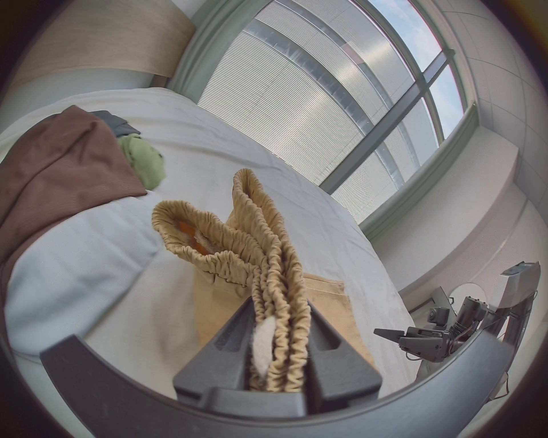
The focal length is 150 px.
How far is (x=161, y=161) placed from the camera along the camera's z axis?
8.20 inches

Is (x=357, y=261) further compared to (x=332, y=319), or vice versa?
(x=357, y=261)

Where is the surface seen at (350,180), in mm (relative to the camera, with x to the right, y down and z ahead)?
(758, -392, 1349)

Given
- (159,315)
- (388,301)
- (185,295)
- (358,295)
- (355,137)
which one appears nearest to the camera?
(159,315)

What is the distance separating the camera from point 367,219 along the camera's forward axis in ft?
5.264

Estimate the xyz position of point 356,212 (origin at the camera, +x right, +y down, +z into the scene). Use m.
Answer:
(0.966, -0.085, 1.619)

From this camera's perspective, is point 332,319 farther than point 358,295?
No

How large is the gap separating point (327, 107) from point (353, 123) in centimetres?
29.4

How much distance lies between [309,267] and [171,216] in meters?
0.316

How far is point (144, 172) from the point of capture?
174 millimetres

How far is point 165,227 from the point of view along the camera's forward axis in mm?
87

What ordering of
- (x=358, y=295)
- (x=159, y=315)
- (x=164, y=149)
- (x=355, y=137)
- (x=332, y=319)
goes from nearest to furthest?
(x=159, y=315)
(x=332, y=319)
(x=164, y=149)
(x=358, y=295)
(x=355, y=137)

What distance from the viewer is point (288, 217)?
1.446 feet

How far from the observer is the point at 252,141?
35.22 inches

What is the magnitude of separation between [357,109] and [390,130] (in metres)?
0.373

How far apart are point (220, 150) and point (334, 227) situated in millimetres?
608

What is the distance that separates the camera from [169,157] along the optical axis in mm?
278

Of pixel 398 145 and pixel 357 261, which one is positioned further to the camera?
pixel 398 145

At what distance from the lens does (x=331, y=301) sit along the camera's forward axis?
289 millimetres

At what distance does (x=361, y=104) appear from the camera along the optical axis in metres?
0.962

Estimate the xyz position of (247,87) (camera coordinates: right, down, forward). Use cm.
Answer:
(-19.1, -93.1, 81.9)

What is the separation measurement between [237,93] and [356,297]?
131.4cm

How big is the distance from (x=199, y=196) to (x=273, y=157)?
2.450 feet
